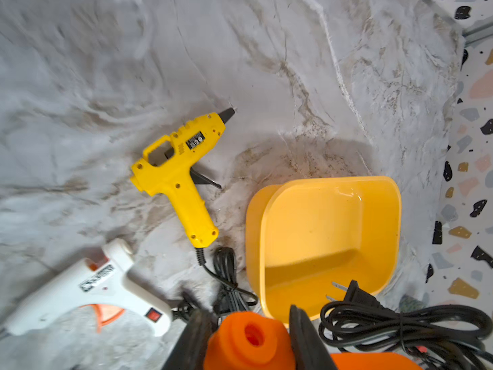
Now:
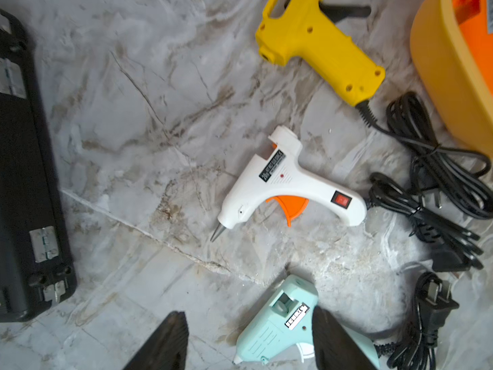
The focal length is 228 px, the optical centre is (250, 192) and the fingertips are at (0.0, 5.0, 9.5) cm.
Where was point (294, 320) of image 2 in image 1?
out of view
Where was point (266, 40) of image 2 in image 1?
[139, 178]
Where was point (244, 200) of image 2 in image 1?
[52, 307]
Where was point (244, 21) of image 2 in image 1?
[126, 134]
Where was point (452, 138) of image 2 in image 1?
[246, 278]
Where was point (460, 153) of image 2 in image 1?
[246, 294]
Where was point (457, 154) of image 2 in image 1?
[244, 294]
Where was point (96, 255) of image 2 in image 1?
out of view
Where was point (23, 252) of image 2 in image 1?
out of view
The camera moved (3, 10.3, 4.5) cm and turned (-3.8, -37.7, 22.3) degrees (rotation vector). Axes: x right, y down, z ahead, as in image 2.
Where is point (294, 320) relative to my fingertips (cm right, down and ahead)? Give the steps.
Match in image 1: out of view, so can't triangulate
Depth by eye ≈ 22.3 cm
Right of the camera ≈ 4.3 cm
Down from the camera ≈ 11.7 cm
Offset = (right, down, depth) − fingertips = (4.3, 11.7, 22.3) − (0.0, 5.0, 9.5) = (4.3, 6.7, 12.8) cm
Between the fingers? no
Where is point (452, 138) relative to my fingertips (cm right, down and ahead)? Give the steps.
Match in image 1: (246, 278)
Lens distortion: small, but non-square pixels can throw off triangulation
Depth by eye ≈ 19.9 cm
Right of the camera ≈ 17.8 cm
Down from the camera ≈ -4.5 cm
Offset = (right, down, depth) − fingertips = (17.8, -4.5, 19.9) − (0.0, 5.0, 9.5) = (17.8, -9.5, 10.4) cm
Between the fingers? no
